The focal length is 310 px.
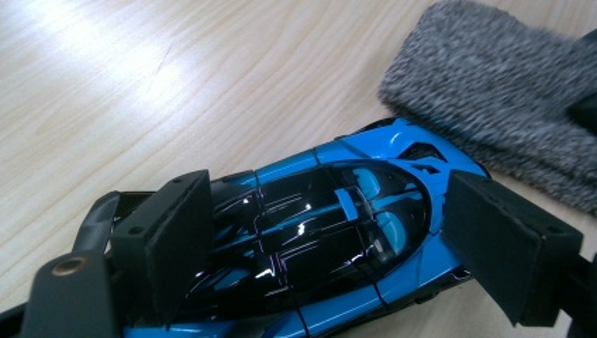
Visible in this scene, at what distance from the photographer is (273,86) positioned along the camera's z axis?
17.7 cm

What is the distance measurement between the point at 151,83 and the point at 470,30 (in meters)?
0.176

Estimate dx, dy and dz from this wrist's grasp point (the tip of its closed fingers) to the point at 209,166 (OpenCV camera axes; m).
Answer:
(-0.054, -0.009, 0.038)

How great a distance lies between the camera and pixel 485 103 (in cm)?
12.3

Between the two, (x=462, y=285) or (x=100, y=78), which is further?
(x=100, y=78)

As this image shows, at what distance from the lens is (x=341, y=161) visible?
0.118 meters

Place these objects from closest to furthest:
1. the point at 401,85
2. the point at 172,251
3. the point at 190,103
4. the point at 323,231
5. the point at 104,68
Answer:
1. the point at 172,251
2. the point at 323,231
3. the point at 401,85
4. the point at 190,103
5. the point at 104,68

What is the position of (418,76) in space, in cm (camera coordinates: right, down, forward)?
(5.4, -4.2, 13.7)

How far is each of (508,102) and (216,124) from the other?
0.137 metres

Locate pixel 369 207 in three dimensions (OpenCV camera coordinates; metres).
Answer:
(0.024, 0.013, 0.103)

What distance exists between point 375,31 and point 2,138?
0.228 metres

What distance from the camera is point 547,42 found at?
5.06 inches

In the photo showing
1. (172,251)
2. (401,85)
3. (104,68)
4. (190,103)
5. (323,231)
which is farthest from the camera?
(104,68)

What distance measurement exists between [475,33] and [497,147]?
5.6cm

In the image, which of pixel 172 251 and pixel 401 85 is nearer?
pixel 172 251

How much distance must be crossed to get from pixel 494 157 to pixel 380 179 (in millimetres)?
62

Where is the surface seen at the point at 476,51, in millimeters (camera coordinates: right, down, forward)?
(78, -52, 134)

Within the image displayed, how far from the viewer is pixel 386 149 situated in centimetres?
12.1

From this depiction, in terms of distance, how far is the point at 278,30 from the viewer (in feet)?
0.670

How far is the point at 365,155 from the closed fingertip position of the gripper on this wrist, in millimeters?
22

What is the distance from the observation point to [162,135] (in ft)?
0.536

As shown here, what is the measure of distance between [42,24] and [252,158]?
0.679 ft

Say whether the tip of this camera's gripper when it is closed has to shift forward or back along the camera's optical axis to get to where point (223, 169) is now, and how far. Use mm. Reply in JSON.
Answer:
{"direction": "forward", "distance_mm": 37}

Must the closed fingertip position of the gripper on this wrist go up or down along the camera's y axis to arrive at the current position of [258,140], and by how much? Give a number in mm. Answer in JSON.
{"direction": "up", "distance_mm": 23}

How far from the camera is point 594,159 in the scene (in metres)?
0.119

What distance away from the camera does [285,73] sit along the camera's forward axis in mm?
182

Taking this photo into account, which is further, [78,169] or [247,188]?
[78,169]
